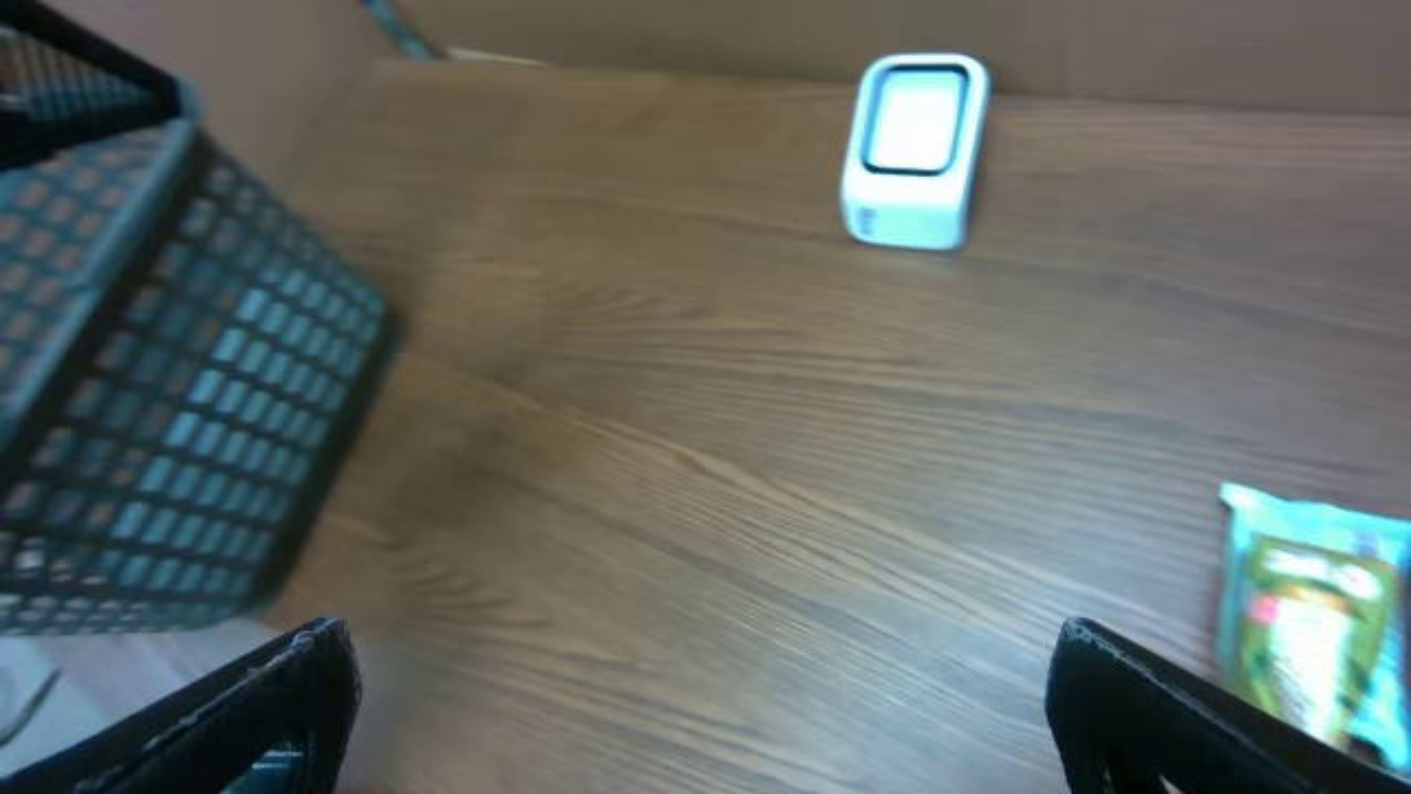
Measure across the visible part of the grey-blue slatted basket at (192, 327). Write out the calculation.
True size: about 40.3 cm
Edge pixels: (195, 109), (195, 625)
Apparent size = 625 - 109 = 516 px
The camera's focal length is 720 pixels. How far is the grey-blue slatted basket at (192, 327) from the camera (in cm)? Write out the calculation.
Depth = focal length * true size / apparent size = 720 * 40.3 / 516 = 56.2 cm
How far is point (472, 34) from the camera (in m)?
0.898
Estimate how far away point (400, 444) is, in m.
0.680
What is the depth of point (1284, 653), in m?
0.338
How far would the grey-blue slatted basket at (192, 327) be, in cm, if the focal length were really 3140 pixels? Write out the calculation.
Depth = focal length * true size / apparent size = 3140 * 40.3 / 516 = 245.2 cm
